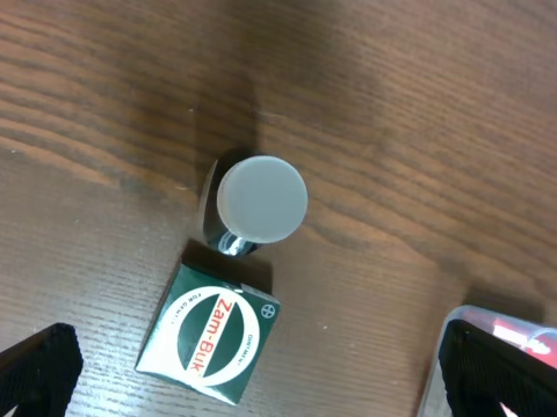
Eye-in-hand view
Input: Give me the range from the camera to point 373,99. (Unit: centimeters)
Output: 25.6
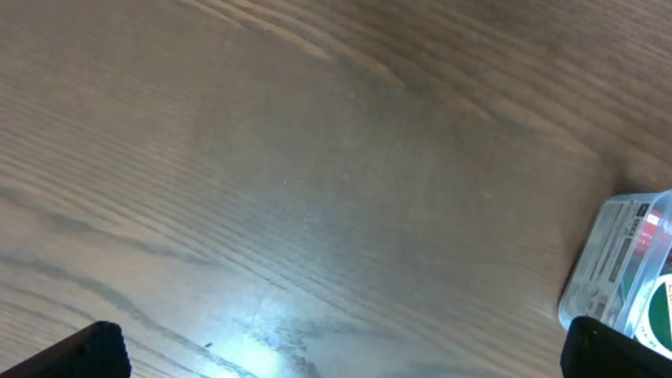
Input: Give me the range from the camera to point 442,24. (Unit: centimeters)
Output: 35.7
